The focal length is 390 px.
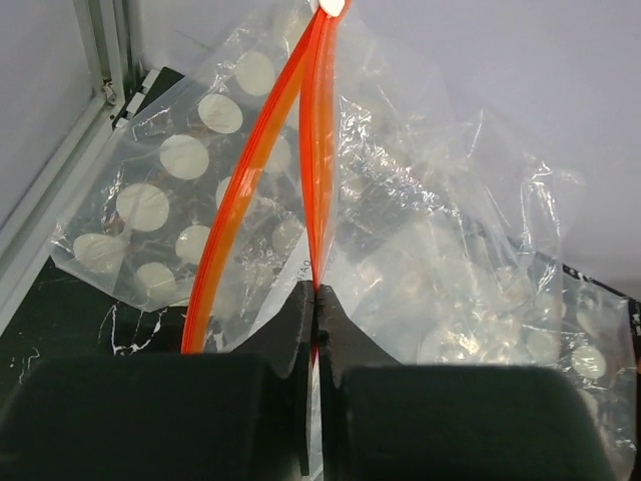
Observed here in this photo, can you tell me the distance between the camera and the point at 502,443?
0.03 metres

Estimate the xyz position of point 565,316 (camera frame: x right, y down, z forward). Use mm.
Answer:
(250, 74, 397)

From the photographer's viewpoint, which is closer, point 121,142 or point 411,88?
point 121,142

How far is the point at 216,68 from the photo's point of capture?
0.835 ft

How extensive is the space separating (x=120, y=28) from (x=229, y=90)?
0.362ft

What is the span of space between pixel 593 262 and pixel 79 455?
0.52 m

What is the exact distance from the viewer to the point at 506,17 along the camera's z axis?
227mm

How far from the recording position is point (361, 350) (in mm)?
89

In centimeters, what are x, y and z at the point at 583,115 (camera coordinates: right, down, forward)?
(18.4, -9.0, 27.2)

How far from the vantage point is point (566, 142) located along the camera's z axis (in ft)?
0.97

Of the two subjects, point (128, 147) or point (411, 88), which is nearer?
point (128, 147)

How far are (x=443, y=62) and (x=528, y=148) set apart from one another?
108 mm

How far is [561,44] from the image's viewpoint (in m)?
0.23

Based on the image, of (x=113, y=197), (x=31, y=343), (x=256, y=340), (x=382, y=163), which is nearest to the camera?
(x=256, y=340)

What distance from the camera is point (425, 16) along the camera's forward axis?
24.2 centimetres

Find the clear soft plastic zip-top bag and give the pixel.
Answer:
[431, 261]

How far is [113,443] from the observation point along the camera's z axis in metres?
0.03

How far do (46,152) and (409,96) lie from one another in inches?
10.74
